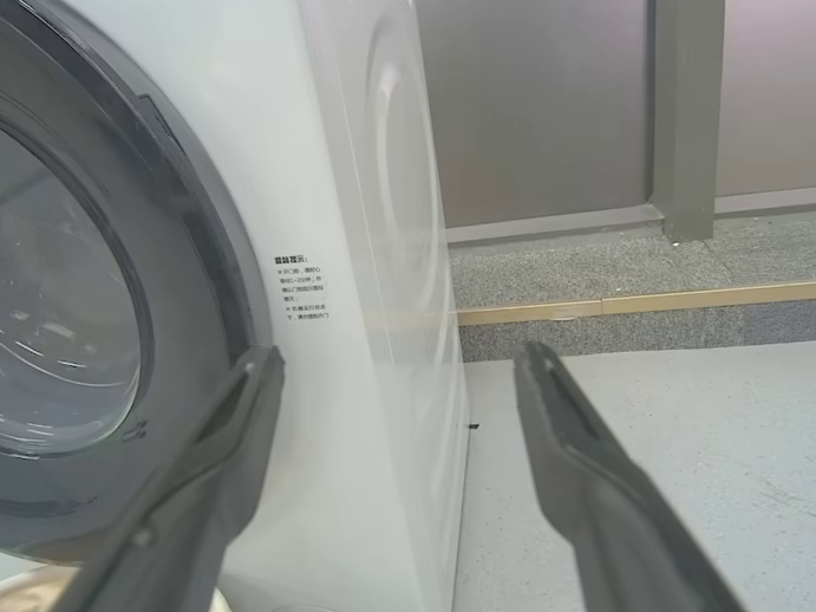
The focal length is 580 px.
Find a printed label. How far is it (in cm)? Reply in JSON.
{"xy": [300, 274], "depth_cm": 39.3}
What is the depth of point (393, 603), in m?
0.511
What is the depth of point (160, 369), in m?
0.408
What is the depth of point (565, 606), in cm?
64.6
